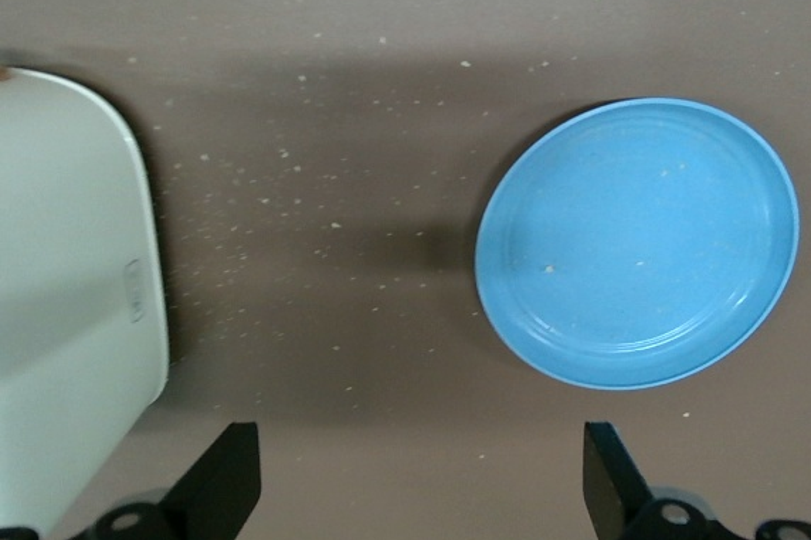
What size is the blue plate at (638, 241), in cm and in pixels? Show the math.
Real size ≈ 19.7 cm
Edges: (489, 318), (784, 170)
Size in the image = sqrt((784 - 489)^2 + (318 - 170)^2) = 330 px
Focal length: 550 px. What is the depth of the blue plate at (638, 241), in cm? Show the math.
Distance from the camera = focal length * real size / size in the image = 550 * 19.7 / 330 = 32.8 cm
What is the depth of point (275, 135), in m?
0.328
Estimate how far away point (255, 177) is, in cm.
33.8
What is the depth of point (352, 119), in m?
0.326
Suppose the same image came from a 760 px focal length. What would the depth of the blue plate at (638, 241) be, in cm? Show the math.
Distance from the camera = focal length * real size / size in the image = 760 * 19.7 / 330 = 45.4 cm
